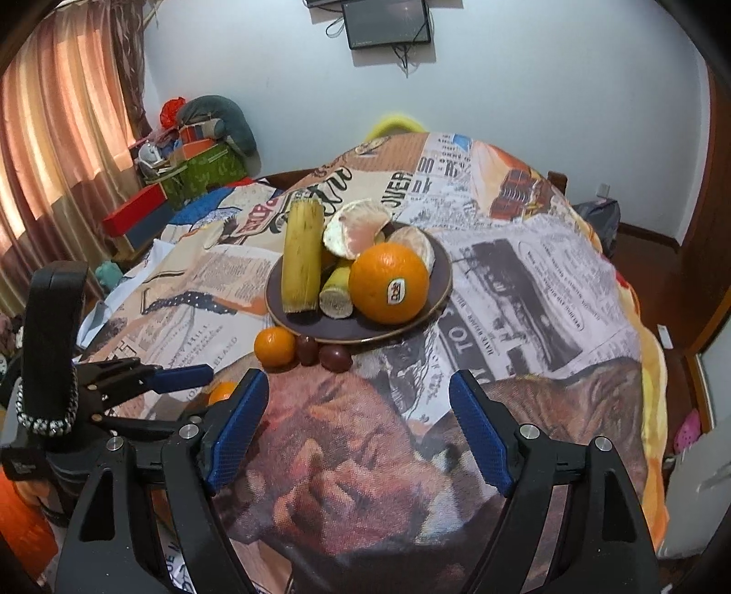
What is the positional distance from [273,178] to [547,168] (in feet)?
4.59

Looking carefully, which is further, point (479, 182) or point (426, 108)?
point (426, 108)

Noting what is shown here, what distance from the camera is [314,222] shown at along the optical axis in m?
0.25

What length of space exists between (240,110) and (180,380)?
1735 mm

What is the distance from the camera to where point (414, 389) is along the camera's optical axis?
19.7 cm

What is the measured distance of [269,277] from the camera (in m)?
0.30

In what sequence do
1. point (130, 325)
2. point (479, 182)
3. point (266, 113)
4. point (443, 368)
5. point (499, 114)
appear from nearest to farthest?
point (443, 368)
point (130, 325)
point (479, 182)
point (499, 114)
point (266, 113)

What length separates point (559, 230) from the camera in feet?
1.08

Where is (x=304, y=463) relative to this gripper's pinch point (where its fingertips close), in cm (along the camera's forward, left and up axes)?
(3.4, 3.6, -6.8)

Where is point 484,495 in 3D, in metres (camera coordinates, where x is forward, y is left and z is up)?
(0.132, -0.079, -0.119)

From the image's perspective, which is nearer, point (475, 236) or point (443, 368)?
point (443, 368)

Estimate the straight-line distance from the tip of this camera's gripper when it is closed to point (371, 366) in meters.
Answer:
0.09

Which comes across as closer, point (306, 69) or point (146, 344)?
point (146, 344)

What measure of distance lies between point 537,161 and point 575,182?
282 mm

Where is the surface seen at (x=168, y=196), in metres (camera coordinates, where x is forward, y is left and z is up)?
(1.355, 1.152, 0.651)

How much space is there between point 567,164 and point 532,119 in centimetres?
32.5

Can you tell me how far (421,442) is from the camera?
6.54 inches

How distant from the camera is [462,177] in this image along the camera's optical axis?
50.7cm

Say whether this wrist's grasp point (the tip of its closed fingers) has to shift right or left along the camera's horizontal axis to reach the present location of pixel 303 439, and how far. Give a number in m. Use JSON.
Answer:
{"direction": "left", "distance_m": 0.039}

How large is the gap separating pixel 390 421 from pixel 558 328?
0.19 metres

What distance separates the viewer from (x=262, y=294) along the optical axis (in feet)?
1.00

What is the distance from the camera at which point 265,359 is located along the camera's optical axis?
22.0 centimetres

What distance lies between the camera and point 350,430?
178mm

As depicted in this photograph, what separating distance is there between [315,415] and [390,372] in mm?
65

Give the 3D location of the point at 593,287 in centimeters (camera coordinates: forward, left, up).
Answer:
(24.8, -27.9, 1.9)

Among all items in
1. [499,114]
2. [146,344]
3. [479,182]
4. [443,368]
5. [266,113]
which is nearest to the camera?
[443,368]

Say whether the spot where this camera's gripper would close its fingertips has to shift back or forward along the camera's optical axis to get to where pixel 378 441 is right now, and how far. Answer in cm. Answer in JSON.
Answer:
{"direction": "forward", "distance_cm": 4.1}
